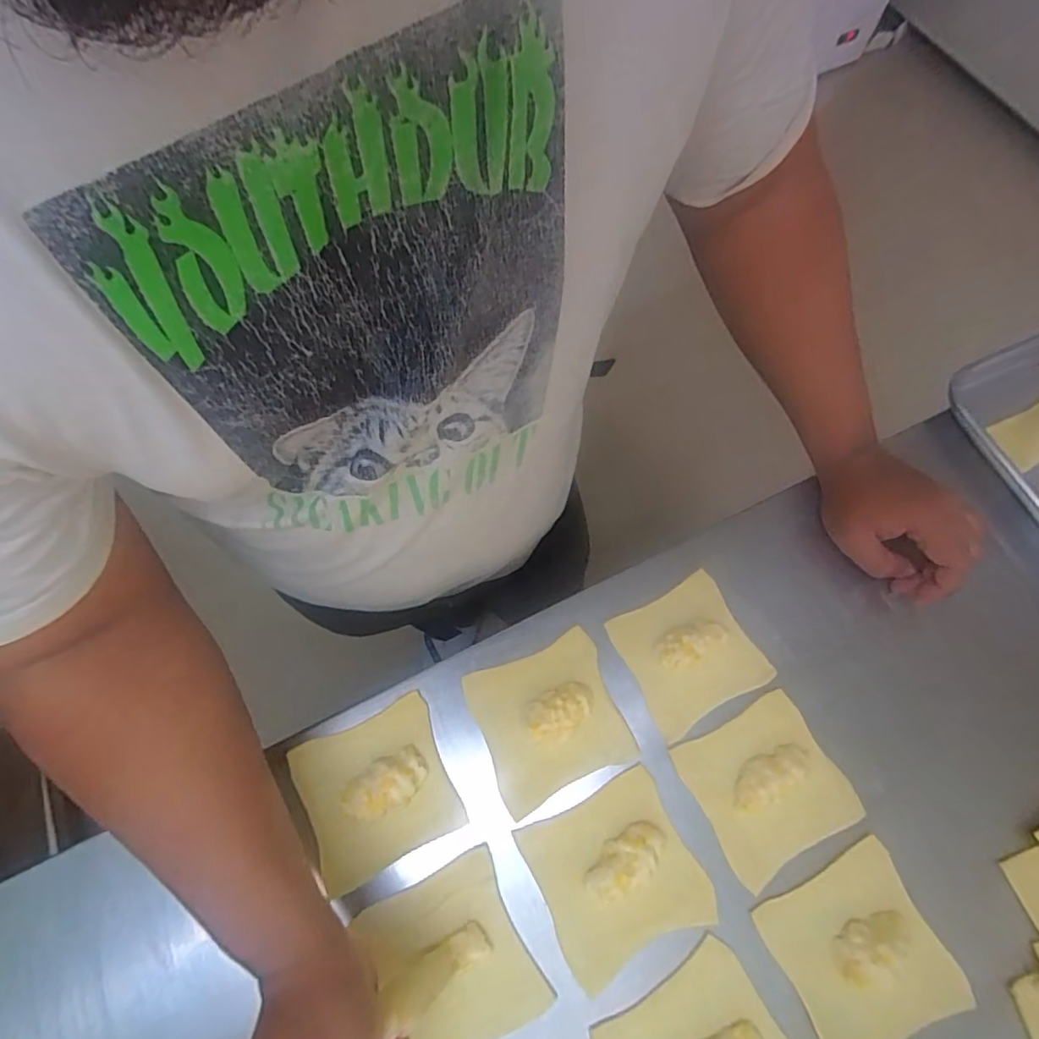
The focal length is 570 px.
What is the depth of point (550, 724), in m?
0.41
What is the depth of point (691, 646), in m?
0.43
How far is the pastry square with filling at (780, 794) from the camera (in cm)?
40.9
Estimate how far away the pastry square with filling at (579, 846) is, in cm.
38.7
